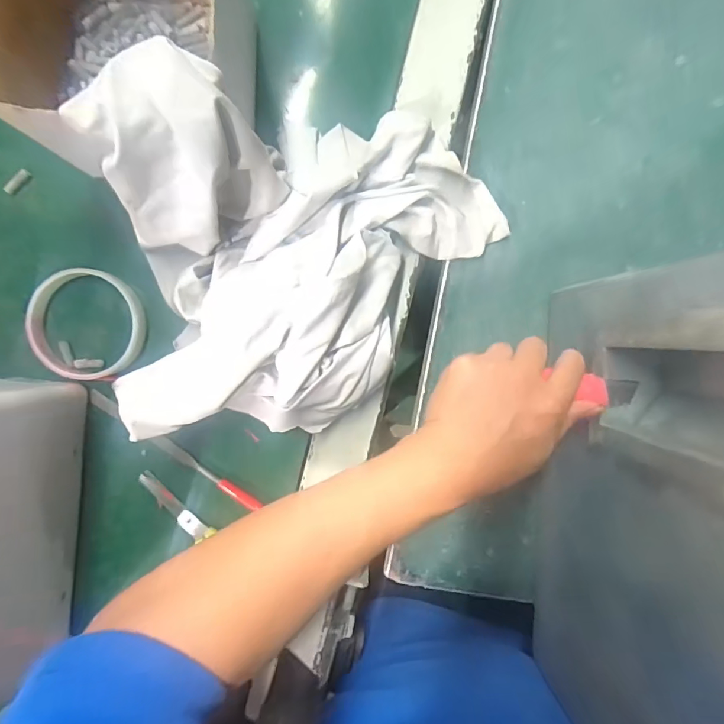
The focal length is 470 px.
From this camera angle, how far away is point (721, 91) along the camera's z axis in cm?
38.3

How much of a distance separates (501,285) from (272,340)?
19.4cm

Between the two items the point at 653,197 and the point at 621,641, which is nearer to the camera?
the point at 621,641

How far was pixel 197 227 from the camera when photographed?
0.300 metres

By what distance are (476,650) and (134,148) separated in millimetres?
438

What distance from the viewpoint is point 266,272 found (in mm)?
326

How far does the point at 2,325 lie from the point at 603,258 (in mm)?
475

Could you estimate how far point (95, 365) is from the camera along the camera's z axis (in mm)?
371

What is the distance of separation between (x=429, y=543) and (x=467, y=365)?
0.599ft

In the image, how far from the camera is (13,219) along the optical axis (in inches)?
14.21

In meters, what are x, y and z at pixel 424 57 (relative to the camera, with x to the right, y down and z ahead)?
(0.048, -0.232, 0.359)

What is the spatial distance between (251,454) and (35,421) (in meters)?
0.147

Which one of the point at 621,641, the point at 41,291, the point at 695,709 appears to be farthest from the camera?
the point at 41,291

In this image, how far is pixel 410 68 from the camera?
36.0 centimetres

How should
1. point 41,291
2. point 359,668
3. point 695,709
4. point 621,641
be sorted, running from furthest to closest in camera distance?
point 359,668
point 41,291
point 621,641
point 695,709

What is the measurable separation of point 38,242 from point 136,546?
0.256m

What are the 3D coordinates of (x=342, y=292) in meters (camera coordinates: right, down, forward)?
(-0.012, -0.043, 0.291)

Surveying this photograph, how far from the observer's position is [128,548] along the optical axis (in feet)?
1.278

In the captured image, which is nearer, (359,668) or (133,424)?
(133,424)

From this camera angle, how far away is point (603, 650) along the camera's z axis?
288mm

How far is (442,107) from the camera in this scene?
0.361m

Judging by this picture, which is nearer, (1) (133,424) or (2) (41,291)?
(1) (133,424)

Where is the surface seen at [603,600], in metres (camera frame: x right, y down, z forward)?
(0.149, 0.147, 0.291)
